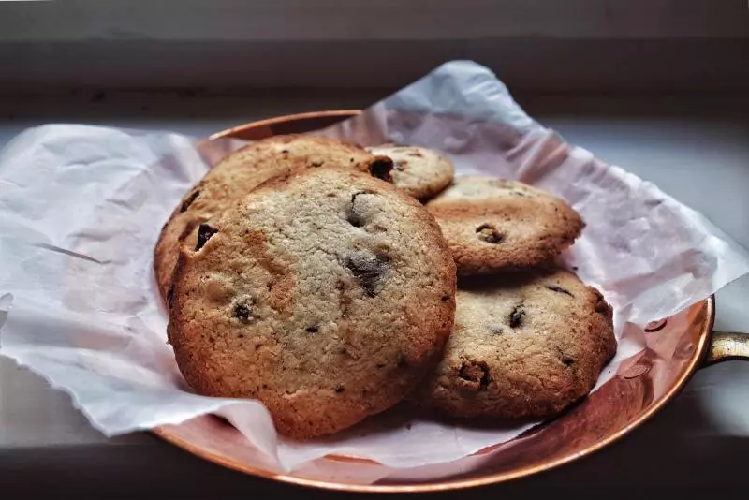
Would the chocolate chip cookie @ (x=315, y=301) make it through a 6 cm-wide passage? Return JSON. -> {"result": false}
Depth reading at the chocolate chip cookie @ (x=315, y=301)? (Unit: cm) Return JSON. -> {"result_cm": 30.9}
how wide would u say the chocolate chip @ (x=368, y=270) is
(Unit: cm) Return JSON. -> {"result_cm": 1.0}
